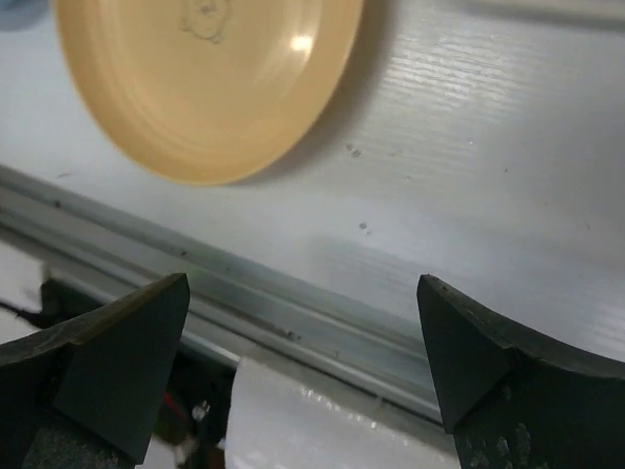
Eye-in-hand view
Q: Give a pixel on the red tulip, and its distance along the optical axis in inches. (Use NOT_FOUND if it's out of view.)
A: NOT_FOUND
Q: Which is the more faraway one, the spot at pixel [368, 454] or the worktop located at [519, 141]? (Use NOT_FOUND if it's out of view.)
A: spot at pixel [368, 454]
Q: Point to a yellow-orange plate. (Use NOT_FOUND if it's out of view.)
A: [197, 67]
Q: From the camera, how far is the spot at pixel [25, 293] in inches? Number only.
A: 15
